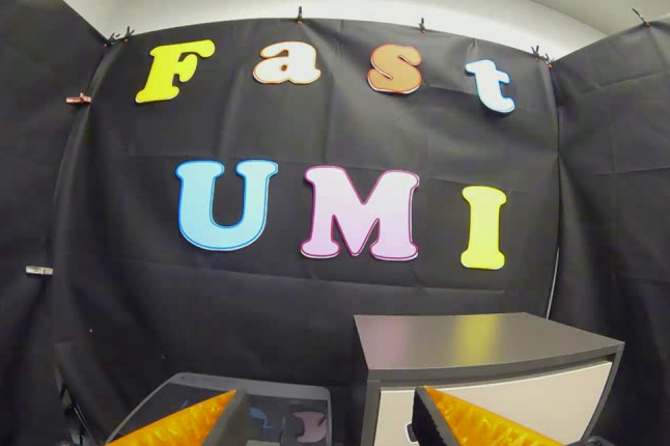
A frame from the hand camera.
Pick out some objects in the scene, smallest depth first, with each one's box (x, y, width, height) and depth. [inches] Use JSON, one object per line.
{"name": "black curtain", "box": [52, 19, 507, 411], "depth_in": 37.4}
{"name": "blue letter U", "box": [175, 160, 102, 91], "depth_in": 38.2}
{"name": "yellow letter F", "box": [136, 39, 79, 64], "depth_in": 38.7}
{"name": "pink letter M", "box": [301, 166, 118, 95], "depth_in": 40.1}
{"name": "brown letter S", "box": [367, 44, 55, 50], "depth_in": 40.4}
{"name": "yellow letter I", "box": [460, 186, 47, 84], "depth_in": 40.8}

